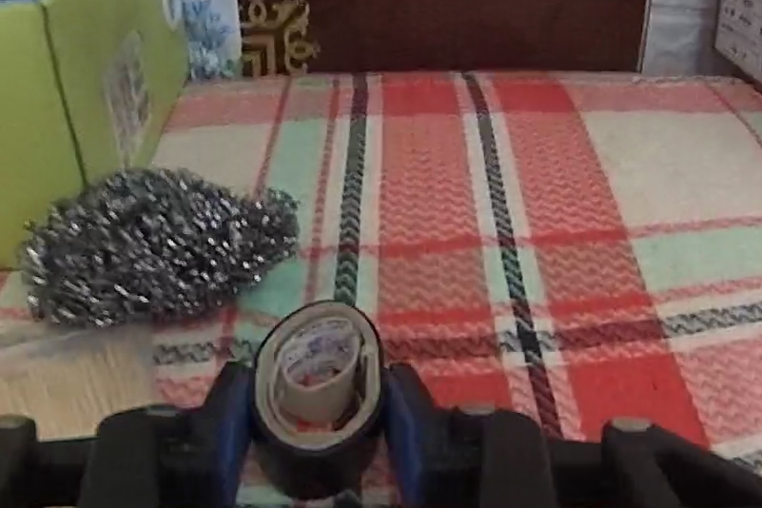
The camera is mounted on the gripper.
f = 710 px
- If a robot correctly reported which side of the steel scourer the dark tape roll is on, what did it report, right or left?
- right
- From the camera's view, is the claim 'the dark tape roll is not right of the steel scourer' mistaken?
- yes
